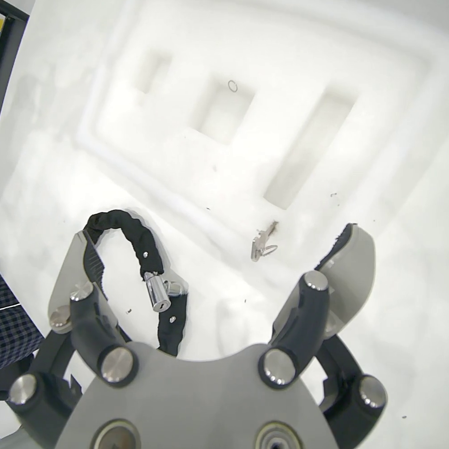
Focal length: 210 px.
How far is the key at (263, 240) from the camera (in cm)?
18.4
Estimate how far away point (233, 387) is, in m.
0.054
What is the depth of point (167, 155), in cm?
21.6
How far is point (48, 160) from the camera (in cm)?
35.1
